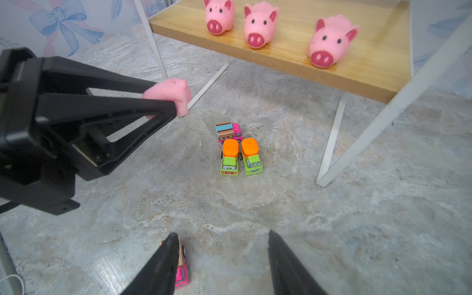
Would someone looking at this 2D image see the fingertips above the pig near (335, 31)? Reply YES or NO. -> NO
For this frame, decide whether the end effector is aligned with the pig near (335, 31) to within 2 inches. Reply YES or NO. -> NO
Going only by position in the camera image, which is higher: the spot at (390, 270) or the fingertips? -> the fingertips
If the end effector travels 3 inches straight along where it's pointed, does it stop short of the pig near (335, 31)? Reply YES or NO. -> YES
